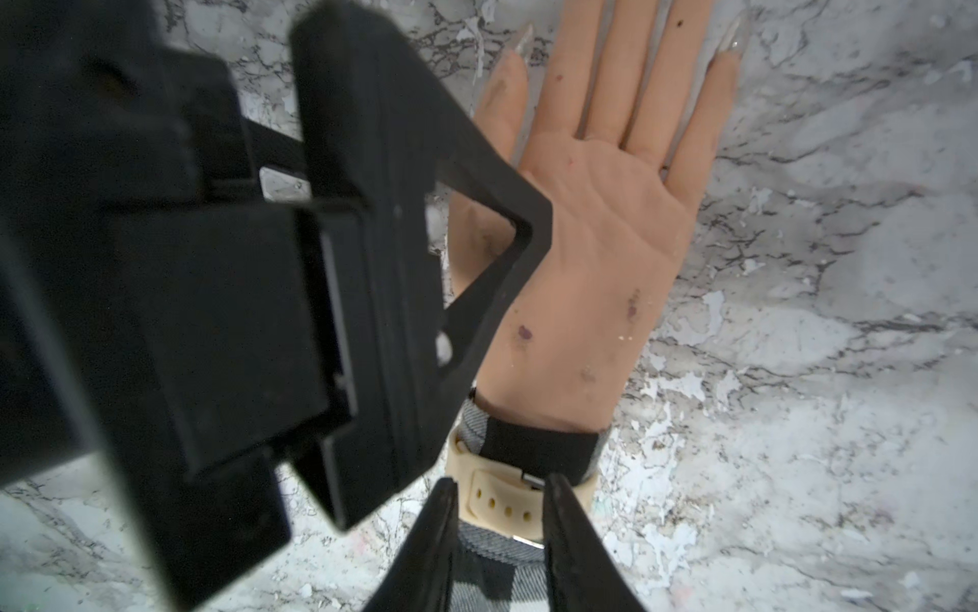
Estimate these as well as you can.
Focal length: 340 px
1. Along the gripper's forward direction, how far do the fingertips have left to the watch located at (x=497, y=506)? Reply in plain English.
6 mm or so.
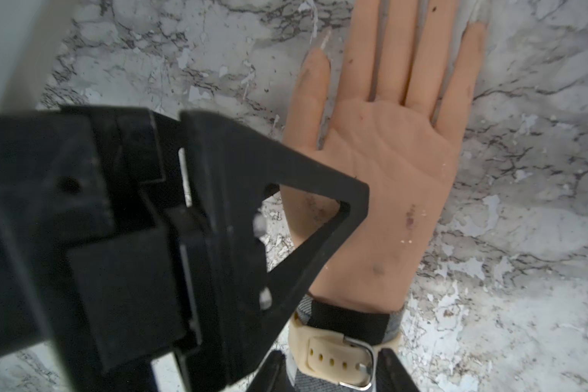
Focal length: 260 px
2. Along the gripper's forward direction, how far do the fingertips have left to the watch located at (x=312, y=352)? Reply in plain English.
17 mm or so.
